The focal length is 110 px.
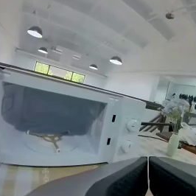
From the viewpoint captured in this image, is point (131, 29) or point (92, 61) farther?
point (92, 61)

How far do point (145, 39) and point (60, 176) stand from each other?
4.97 meters

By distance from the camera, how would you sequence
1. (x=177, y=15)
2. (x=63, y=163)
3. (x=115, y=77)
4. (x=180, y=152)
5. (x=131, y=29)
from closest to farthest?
(x=63, y=163) → (x=180, y=152) → (x=177, y=15) → (x=131, y=29) → (x=115, y=77)

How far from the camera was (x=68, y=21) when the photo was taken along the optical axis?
14.234ft

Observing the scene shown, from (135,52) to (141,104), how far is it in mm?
5418

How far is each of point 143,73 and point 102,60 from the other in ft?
9.69

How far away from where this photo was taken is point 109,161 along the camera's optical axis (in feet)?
1.16

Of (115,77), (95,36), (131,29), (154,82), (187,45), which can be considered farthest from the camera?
(115,77)

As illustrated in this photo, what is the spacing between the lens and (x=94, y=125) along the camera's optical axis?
40.8 cm

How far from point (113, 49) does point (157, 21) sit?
2886 mm

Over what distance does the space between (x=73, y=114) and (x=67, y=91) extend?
22.0 centimetres

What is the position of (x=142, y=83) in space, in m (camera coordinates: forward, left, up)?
(4.705, -1.929, 0.673)

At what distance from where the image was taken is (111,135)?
0.36m

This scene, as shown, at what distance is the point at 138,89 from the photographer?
15.885 feet

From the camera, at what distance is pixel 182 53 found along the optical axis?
2.86m

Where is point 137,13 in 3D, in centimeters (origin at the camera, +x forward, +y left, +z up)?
(290.2, -96.9, 265.2)

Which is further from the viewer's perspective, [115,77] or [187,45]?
[115,77]

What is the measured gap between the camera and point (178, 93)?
4200 millimetres

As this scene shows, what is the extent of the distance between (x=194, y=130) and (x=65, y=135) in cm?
97.0

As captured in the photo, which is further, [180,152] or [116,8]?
[116,8]

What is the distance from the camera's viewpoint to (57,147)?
1.230 ft

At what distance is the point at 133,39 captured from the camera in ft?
14.24

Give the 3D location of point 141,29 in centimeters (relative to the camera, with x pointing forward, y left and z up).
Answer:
(360.8, -140.9, 258.5)
